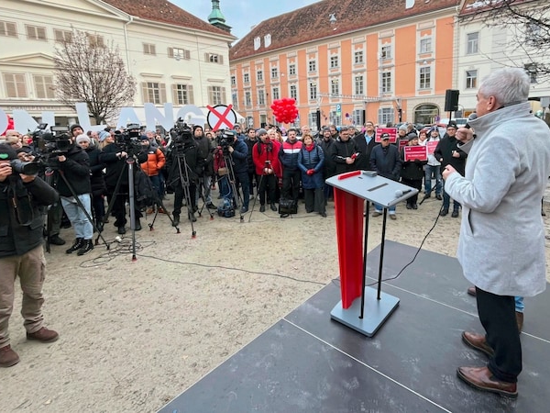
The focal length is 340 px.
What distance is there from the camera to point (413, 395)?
6.63 ft

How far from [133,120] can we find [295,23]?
38.8 metres

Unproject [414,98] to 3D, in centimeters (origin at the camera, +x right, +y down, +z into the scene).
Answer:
(1419, -1089, 3333)

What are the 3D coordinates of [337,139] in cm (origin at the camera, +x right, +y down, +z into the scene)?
(138, -146, 726)

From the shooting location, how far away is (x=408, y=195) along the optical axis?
2.29 m

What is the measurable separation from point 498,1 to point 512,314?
626cm

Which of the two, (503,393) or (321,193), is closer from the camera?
(503,393)

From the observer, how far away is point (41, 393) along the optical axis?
8.59ft

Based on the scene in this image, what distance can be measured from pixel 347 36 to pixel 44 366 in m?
40.2

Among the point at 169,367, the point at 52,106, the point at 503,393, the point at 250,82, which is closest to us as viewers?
the point at 503,393

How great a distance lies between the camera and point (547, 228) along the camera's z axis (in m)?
5.45

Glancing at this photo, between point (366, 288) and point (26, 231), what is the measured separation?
2996 mm

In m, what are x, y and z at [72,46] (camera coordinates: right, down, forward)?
(-12.40, -9.89, 21.88)

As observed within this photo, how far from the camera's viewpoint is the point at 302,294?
379 centimetres

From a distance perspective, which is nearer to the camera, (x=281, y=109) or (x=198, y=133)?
(x=198, y=133)

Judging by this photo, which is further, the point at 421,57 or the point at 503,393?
the point at 421,57

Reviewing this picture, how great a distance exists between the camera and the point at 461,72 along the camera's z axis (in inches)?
1171

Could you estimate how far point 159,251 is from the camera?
17.8 feet

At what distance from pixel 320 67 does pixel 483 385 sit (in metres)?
41.8

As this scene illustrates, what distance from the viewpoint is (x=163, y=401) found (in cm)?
243

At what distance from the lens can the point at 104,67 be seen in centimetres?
2181

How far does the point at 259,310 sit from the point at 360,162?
463 cm

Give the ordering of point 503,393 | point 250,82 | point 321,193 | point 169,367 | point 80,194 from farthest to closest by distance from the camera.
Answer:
point 250,82 → point 321,193 → point 80,194 → point 169,367 → point 503,393
